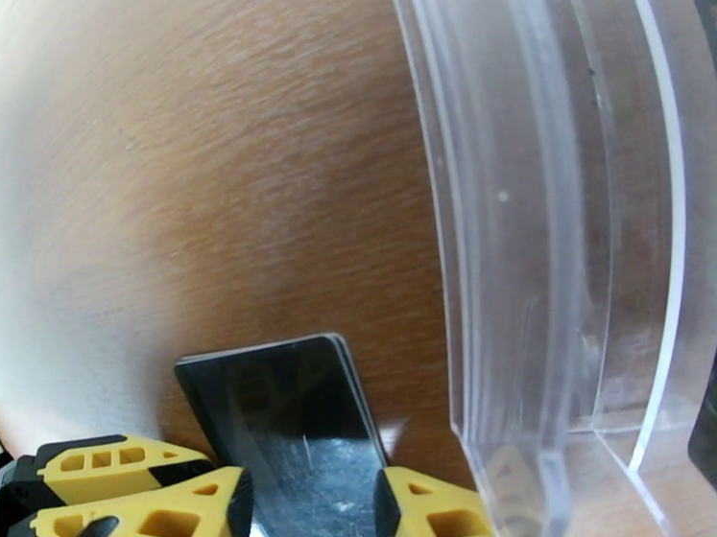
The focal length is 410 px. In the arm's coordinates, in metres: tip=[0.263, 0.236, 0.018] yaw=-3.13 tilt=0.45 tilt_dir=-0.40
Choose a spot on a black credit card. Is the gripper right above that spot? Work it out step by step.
Black credit card: at (280, 408)
Where the gripper would land: (337, 468)
Gap right in the image ≈ -0.016 m
Gap up in the image ≈ 0.014 m
Image right, in the arm's axes = (cos(yaw), sin(yaw)) = (cos(-3.13), sin(-3.13)) = (-1.000, -0.012)
Image up, in the arm's axes = (-sin(yaw), cos(yaw)) = (0.012, -1.000)
Move = gap right × image right + gap up × image up = -0.016 × (-1.000, -0.012) + 0.014 × (0.012, -1.000) = (0.016, -0.014) m
New position = tip + move = (0.263, 0.236) + (0.016, -0.014) = (0.279, 0.222) m
Length of the move = √(0.016² + (-0.014)²) = 0.021 m
Lined up (within 0.02 m)? 0.021 ≥ 0.02, so no
